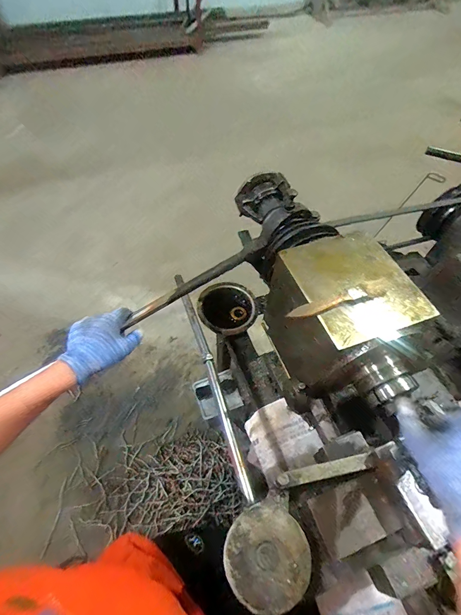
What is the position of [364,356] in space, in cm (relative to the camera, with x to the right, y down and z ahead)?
(18.1, 6.6, 42.8)

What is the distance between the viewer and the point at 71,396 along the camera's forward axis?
1.356 meters

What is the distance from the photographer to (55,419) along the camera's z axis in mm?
1327

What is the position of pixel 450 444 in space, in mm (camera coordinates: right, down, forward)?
(205, 128, 296)

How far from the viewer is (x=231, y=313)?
733 mm

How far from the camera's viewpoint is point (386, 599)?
1.489ft

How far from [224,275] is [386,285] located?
0.384 meters

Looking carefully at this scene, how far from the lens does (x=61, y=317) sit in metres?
0.722

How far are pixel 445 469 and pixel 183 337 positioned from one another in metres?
1.365

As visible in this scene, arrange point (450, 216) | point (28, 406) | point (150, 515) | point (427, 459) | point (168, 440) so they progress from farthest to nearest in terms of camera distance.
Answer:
point (168, 440)
point (150, 515)
point (450, 216)
point (28, 406)
point (427, 459)

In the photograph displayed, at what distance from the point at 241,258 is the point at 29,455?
123.8cm

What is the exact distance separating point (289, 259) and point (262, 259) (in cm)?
12.4

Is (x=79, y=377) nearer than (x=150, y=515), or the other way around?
(x=79, y=377)

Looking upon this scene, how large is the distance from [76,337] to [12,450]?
114.5cm

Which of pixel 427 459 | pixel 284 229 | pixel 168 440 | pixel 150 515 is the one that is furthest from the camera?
pixel 168 440

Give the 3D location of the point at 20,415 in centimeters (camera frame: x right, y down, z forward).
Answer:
(-26.5, 13.7, 40.2)

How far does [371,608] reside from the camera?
1.499 ft

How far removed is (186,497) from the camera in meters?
1.128

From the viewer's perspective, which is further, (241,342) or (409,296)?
(241,342)

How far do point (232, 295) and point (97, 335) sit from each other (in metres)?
0.351

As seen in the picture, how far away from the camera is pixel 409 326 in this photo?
407 mm

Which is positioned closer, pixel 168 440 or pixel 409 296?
pixel 409 296

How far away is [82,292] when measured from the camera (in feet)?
2.264
